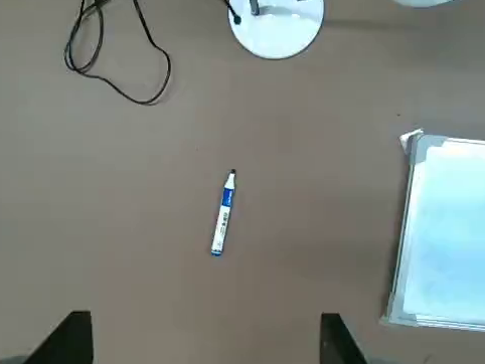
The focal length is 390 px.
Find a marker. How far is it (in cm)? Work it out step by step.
Position in the image: (228, 189)
Opposite edges: (215, 256), (233, 169)
Span in the image = √((233 - 215)² + (256 - 169)²) = 89 px
Real span ≈ 13.7 cm
Distance = focal length · real span / span in the image = 390 · 13.7 / 89 = 60.0 cm
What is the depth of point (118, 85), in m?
0.600
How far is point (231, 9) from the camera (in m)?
0.567
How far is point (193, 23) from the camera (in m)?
0.587
